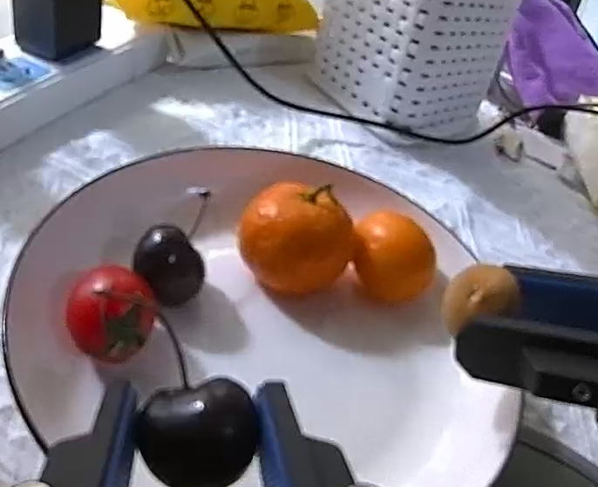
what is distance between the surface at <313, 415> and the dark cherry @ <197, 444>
Around 0.072 metres, point to point.

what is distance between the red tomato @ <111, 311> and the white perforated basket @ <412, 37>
Around 0.221 metres, point to point.

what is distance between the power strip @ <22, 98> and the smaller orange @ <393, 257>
Around 0.193 metres, point to point.

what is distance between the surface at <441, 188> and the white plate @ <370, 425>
Around 0.168 metres, point to point.

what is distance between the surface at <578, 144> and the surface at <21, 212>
Around 0.357 metres, point to point.

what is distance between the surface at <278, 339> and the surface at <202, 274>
Around 0.036 metres, point to point.

